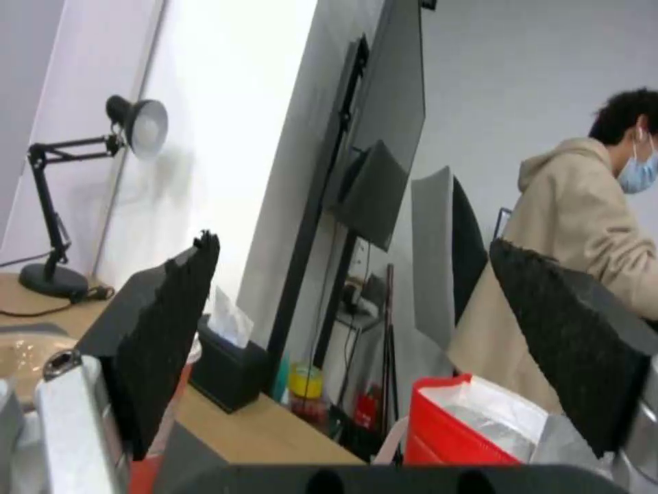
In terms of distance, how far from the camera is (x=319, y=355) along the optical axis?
1.53m

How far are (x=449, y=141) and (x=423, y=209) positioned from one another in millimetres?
1095

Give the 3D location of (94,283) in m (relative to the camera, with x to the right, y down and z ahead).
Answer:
(-0.734, 0.090, 1.030)

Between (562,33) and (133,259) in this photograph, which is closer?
(133,259)

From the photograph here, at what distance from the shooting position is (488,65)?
103.89 inches

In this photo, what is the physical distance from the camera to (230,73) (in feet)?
3.10

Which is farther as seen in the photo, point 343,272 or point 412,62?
point 343,272

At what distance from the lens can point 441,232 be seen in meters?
1.62

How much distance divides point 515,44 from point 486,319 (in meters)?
2.28

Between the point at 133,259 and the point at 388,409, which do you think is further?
the point at 388,409

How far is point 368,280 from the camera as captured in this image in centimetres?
256.6

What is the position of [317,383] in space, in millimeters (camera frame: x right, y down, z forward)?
(-44, 345, 1103)

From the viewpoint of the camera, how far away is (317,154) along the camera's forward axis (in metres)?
1.13

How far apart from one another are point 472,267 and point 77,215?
170.0 cm

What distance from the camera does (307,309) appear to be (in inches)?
51.10

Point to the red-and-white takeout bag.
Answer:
(472, 429)

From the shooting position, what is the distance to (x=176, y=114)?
0.99 meters

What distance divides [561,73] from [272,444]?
9.354 feet
